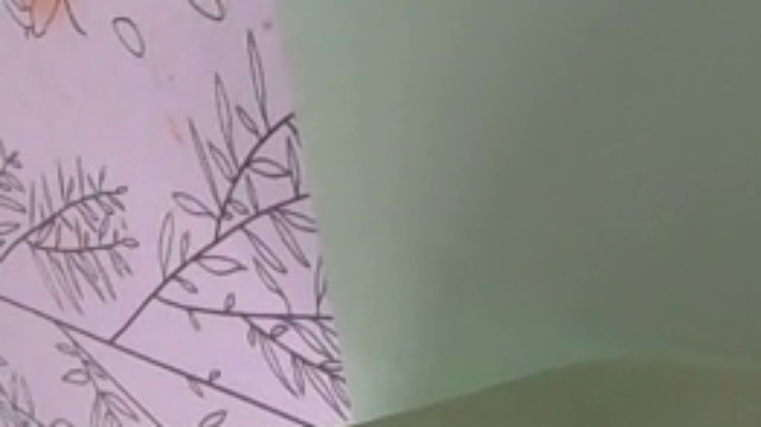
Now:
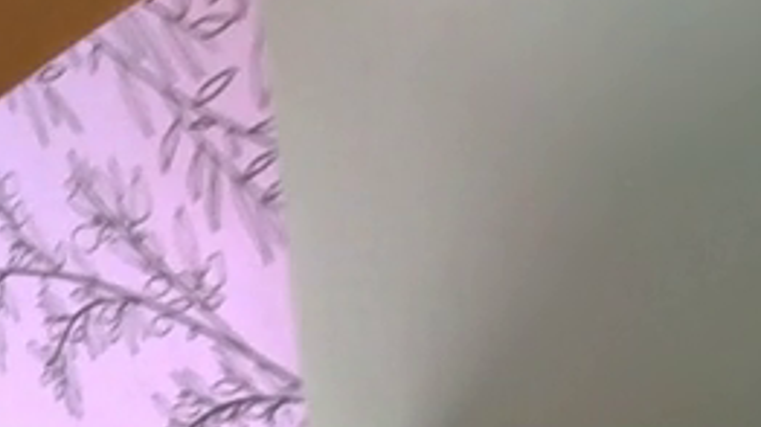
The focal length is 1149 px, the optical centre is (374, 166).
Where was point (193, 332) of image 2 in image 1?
out of view
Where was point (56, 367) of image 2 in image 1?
out of view
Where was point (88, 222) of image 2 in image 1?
out of view
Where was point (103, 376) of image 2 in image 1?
out of view
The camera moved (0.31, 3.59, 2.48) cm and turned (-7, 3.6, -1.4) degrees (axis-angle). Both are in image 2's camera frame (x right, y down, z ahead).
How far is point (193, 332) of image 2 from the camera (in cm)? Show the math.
Match in image 1: out of view, so can't triangulate
Estimated depth ≈ 11.8 cm
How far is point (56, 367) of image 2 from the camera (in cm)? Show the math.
Match in image 1: out of view, so can't triangulate
Estimated depth ≈ 14.4 cm
